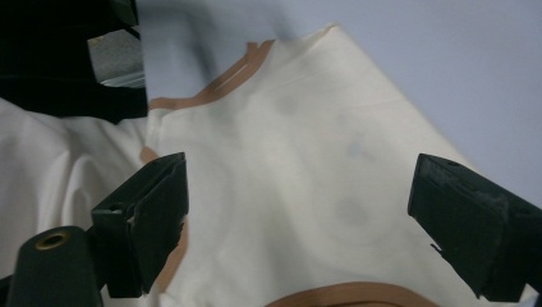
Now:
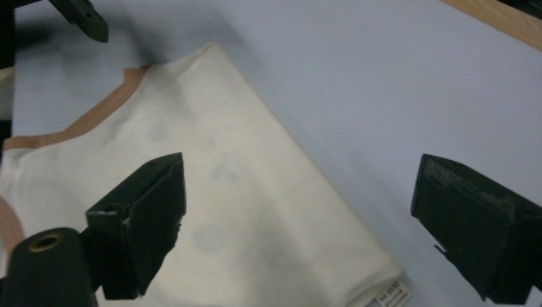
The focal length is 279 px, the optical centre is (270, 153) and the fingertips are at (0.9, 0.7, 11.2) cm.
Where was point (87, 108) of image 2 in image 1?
[215, 76]
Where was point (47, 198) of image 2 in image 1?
[194, 156]
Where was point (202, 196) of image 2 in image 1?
[340, 171]
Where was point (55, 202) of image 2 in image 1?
[203, 160]
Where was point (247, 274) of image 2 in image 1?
[392, 250]
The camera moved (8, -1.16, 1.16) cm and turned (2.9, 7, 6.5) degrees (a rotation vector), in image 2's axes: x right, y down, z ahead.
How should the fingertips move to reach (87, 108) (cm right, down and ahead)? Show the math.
In image 1: (215, 76)
Lens distortion: small
With the camera's turn undone = (215, 76) rotated by (-2.9, -7, -6.5) degrees = (172, 97)
Disparity in x = 172 - 87 = 85 px
Pixels from centre = 172 - 270 = -98 px
Depth = (focal length * move right - pixels from centre * move ahead) / disparity = (279 * 8 - (-98) * 1.16) / 85 = (2232 - (-113.68)) / 85 = 2345.68 / 85 = 27.6 cm
Right of the camera: about -18.3 cm
Down from the camera: about -4.5 cm
From the fingertips = (right, down, depth) - fingertips = (-18.3, -4.5, 27.6) - (0.9, 0.7, 11.2) = (-19.2, -5.2, 16.4) cm
Would the fingertips close on that exact spot? no
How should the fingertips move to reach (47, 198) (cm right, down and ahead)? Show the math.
In image 1: (194, 156)
Lens distortion: small
With the camera's turn undone = (194, 156) rotated by (-2.9, -7, -6.5) degrees = (157, 182)
Disparity in x = 157 - 47 = 110 px
Pixels from centre = 157 - 270 = -113 px
Depth = (focal length * move right - pixels from centre * move ahead) / disparity = (279 * 8 - (-113) * 1.16) / 110 = (2232 - (-131.08)) / 110 = 2363.08 / 110 = 21.5 cm
Right of the camera: about -17.4 cm
Down from the camera: about 3.6 cm
From the fingertips = (right, down, depth) - fingertips = (-17.4, 3.6, 21.5) - (0.9, 0.7, 11.2) = (-18.3, 2.9, 10.3) cm
Would the fingertips close on that exact spot? no
